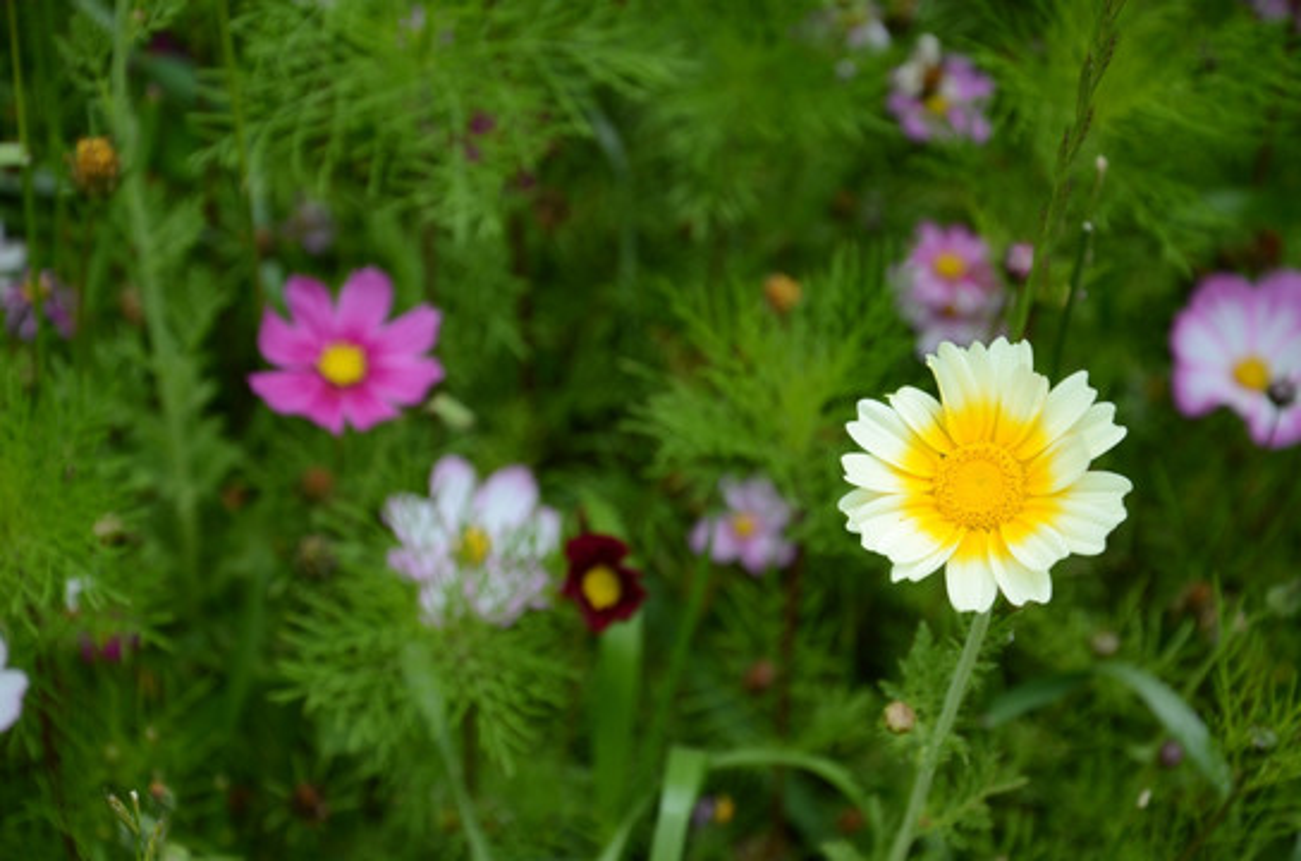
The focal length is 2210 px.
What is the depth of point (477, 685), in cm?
60.1
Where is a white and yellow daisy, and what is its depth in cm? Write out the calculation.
Position in the image: (984, 474)
Edge pixels: (840, 501), (1122, 436)
Size in the image = √((1122 - 840)² + (501 - 436)²) = 289 px
Actual size ≈ 6.3 cm
Depth = focal length × actual size / size in the image = 2210 × 6.3 / 289 = 48.2 cm
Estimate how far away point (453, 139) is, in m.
0.672
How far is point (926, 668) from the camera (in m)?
0.516
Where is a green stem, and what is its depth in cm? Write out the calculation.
Position in the image: (680, 656)
Edge pixels: (651, 766), (709, 548)
Size in the image = √((709 - 651)² + (766 - 548)²) = 226 px
Actual size ≈ 6.1 cm
Depth = focal length × actual size / size in the image = 2210 × 6.1 / 226 = 59.7 cm
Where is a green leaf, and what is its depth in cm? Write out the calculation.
Position in the image: (615, 711)
Edge pixels: (608, 819), (622, 623)
Size in the image = √((622 - 608)² + (819 - 623)²) = 196 px
Actual size ≈ 5.4 cm
Depth = focal length × actual size / size in the image = 2210 × 5.4 / 196 = 60.9 cm
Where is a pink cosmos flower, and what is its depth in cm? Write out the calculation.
Position in the image: (345, 355)
Edge pixels: (249, 376), (431, 345)
Size in the image = √((431 - 249)² + (376 - 345)²) = 185 px
Actual size ≈ 5.4 cm
Depth = focal length × actual size / size in the image = 2210 × 5.4 / 185 = 64.5 cm
